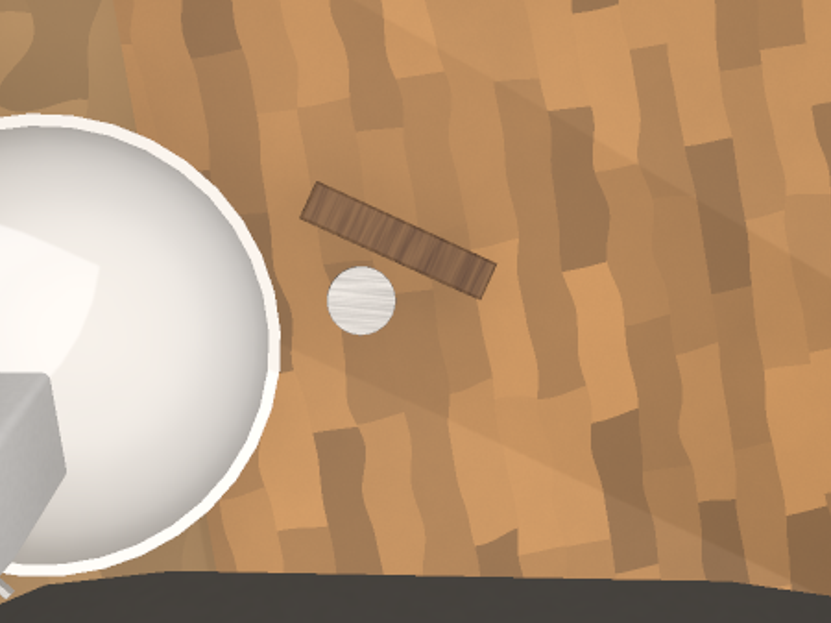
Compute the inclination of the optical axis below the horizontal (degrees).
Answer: 81
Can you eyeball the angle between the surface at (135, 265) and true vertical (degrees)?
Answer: 90
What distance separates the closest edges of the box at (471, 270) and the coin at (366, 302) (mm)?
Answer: 4
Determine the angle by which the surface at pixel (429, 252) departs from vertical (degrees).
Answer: 90
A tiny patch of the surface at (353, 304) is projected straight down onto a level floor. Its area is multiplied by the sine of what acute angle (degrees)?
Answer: 90
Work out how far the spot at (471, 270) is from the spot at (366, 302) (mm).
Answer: 36
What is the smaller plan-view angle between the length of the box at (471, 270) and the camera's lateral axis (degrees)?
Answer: 25
